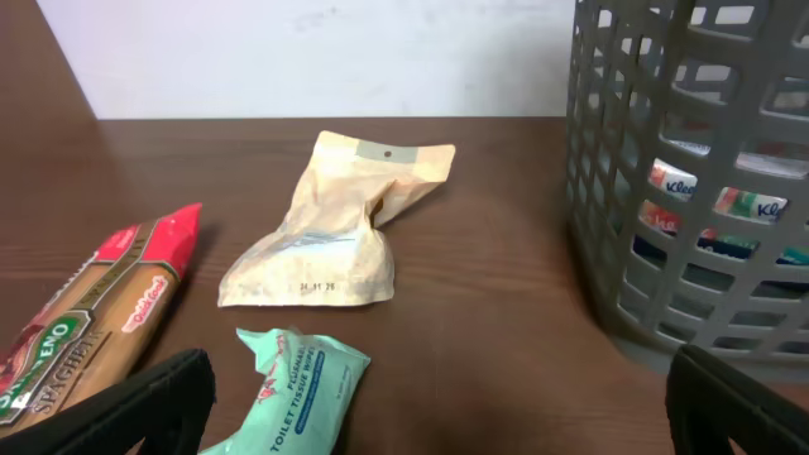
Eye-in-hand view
Input: Along the camera's left-right direction, which way would the spaghetti packet at x=89, y=329 have to move to get farther from the beige pouch at x=335, y=228: right or left?
Output: left
Input: With the camera turned upside down around its lens axis, which side of the beige pouch at x=335, y=228 would the spaghetti packet at x=89, y=329 be on, left or right?
Output: right
